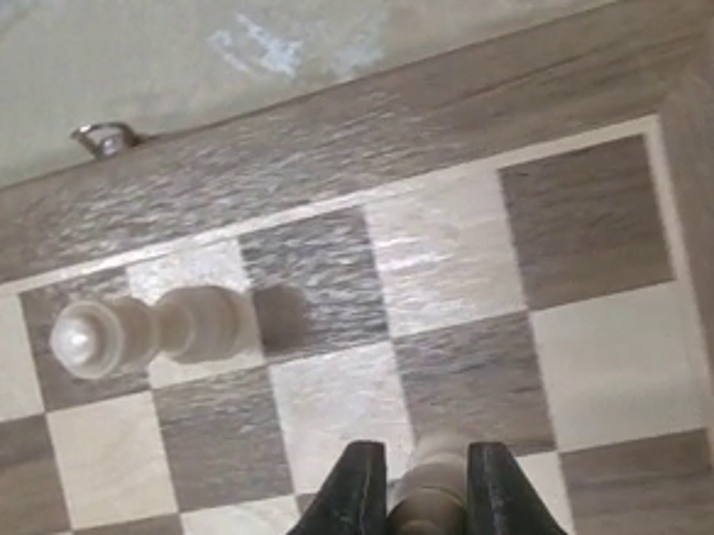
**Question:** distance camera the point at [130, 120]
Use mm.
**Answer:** 280

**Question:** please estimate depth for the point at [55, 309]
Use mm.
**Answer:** 261

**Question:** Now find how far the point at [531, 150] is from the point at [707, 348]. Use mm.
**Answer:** 53

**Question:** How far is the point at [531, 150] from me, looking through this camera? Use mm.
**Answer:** 217

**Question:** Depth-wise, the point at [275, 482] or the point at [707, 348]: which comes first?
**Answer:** point at [707, 348]

